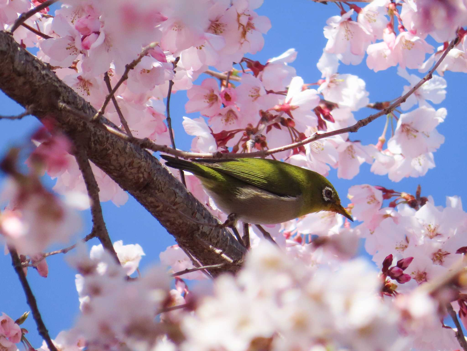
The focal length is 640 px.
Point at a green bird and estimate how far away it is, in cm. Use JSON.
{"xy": [263, 188], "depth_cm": 35.4}
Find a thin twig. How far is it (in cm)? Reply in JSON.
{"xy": [170, 120], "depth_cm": 31.0}
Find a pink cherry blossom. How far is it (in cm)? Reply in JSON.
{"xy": [417, 132], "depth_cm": 36.5}
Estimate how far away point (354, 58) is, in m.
0.36
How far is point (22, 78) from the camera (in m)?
0.25
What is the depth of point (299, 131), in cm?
33.8
